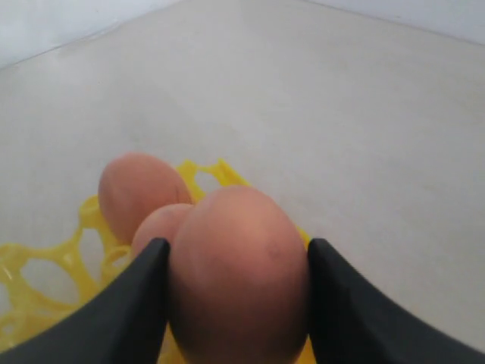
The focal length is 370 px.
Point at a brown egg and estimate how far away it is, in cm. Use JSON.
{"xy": [239, 276], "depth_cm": 8.8}
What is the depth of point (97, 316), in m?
0.07
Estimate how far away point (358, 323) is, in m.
0.07
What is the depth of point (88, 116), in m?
0.40
